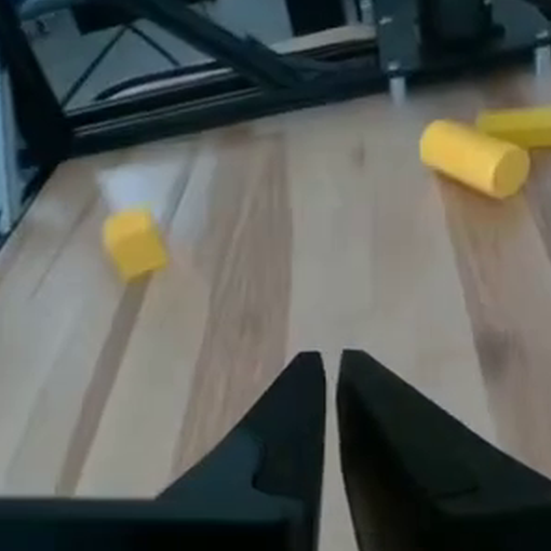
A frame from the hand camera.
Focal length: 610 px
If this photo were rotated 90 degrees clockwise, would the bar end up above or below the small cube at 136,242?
below
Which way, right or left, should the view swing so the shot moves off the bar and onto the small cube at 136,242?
left
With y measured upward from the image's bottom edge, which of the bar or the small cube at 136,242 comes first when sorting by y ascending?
the small cube
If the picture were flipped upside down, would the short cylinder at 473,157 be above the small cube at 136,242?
no
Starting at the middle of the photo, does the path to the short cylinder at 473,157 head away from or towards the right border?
towards
